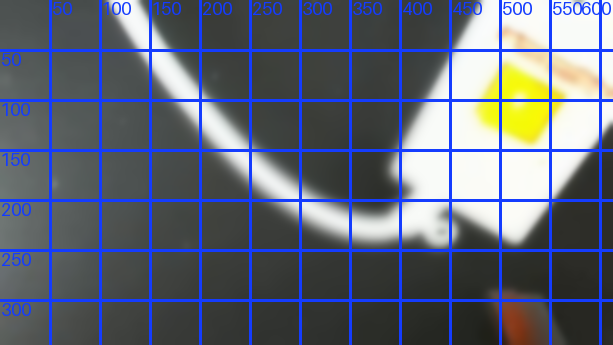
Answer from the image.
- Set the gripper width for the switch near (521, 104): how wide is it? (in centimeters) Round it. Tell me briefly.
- To grasp the switch near (521, 104), the gripper must open about 2 centimeters.
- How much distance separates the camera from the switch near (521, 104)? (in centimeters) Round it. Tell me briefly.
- In camera coordinates, the switch near (521, 104) has a depth of 22 centimeters.
